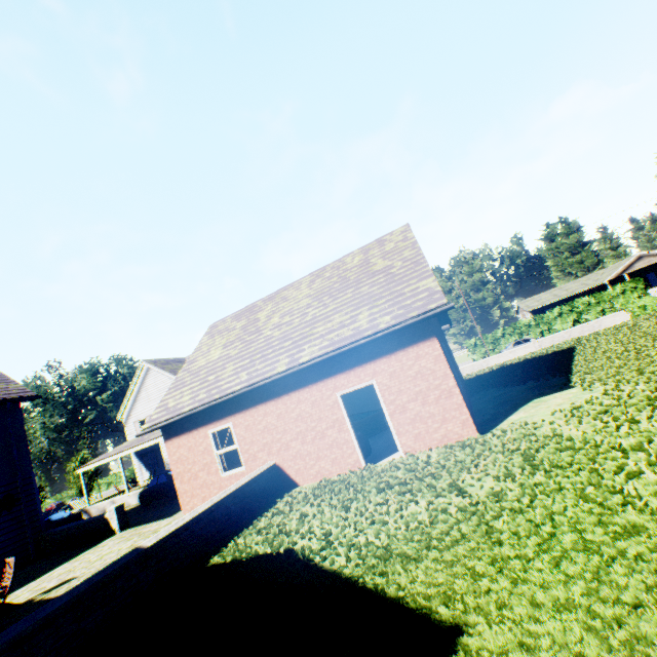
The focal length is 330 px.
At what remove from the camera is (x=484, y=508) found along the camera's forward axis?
4562 millimetres

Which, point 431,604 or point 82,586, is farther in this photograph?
point 82,586

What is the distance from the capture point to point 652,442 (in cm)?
473

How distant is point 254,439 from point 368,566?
23.0 feet

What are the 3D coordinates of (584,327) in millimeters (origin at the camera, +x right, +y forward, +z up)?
(23537, 30188, 47)

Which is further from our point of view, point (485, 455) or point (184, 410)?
point (184, 410)

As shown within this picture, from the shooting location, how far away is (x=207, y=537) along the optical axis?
7.22 meters

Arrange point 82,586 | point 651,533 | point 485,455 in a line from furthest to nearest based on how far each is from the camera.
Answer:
point 485,455 → point 82,586 → point 651,533

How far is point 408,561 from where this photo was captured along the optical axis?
4.02 meters

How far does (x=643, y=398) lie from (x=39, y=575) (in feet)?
56.5

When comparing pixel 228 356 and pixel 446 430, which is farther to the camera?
pixel 228 356

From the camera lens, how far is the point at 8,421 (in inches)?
582

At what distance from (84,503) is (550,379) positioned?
69.1 meters

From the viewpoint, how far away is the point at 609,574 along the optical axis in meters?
2.79

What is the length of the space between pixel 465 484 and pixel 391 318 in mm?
4625

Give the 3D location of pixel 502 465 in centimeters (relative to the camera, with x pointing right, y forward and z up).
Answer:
(314, 593, -247)

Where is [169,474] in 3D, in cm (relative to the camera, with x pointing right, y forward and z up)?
(-939, 1945, -866)

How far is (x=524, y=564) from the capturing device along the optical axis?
3.30 m

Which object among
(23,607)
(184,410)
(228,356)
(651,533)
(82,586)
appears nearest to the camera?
(651,533)

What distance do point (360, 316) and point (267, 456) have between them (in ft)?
17.4

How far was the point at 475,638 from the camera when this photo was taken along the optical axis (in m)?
2.70

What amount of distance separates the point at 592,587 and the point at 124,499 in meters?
29.4

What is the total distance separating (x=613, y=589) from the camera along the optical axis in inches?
103
